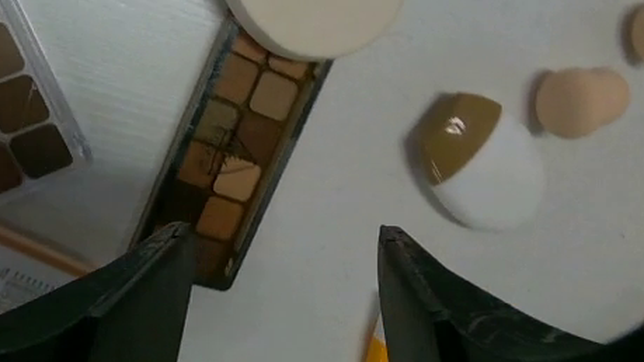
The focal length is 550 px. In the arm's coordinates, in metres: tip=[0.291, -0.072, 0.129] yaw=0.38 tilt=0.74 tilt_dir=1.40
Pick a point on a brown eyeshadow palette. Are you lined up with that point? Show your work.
Brown eyeshadow palette: at (253, 98)
Spot straight below the gripper: (189, 151)
Gap right in the picture ≈ 0.030 m
Gap up in the picture ≈ 0.021 m
Picture right, in the arm's axes = (cos(yaw), sin(yaw)) = (cos(0.38), sin(0.38)) = (0.929, 0.371)
Picture up, in the arm's axes = (-sin(yaw), cos(yaw)) = (-0.371, 0.929)
Move = gap right · picture right + gap up · picture up = 0.030 · (0.929, 0.371) + 0.021 · (-0.371, 0.929) = (0.020, 0.031) m
New position = tip + move = (0.291, -0.072) + (0.020, 0.031) = (0.311, -0.041) m
Distance to move = √(0.020² + 0.031²) = 0.037 m
Lined up (within 0.02 m)? 0.037 ≥ 0.02, so no
